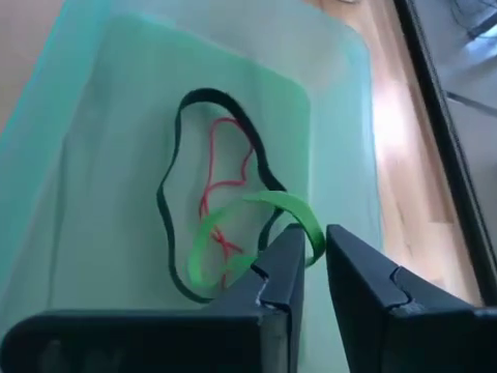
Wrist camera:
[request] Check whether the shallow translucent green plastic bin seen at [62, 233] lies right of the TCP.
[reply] nope
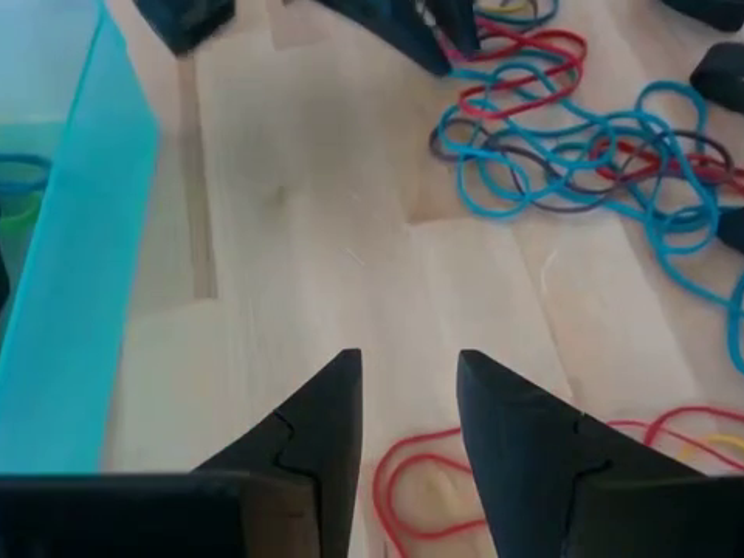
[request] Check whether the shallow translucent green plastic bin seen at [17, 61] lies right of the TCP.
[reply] nope
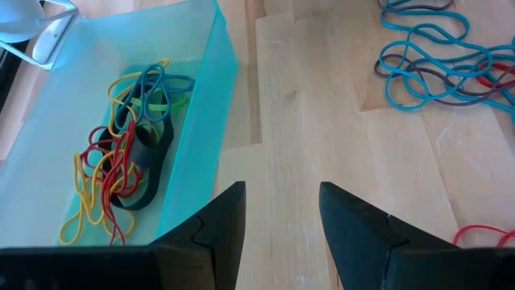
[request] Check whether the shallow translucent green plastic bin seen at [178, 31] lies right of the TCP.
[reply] nope
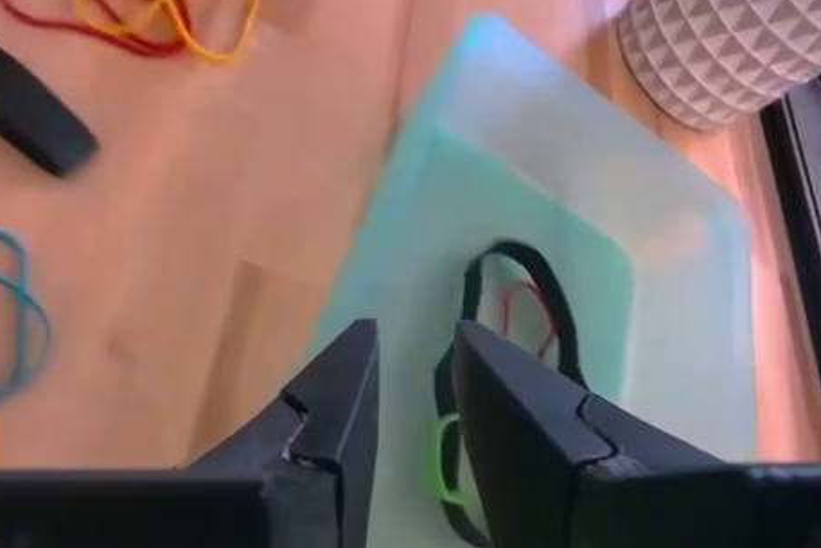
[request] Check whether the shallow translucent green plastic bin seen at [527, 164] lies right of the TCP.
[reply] yep
